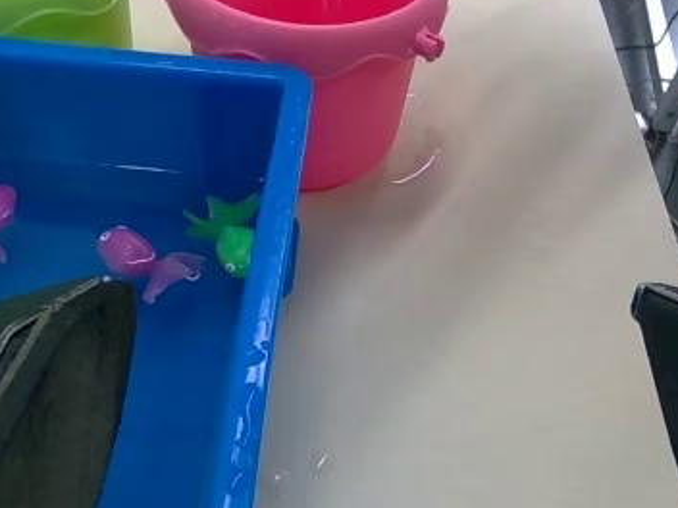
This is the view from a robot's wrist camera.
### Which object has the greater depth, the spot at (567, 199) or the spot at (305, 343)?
the spot at (567, 199)

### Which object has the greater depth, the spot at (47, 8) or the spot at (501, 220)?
the spot at (501, 220)

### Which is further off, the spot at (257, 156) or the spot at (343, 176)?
the spot at (343, 176)

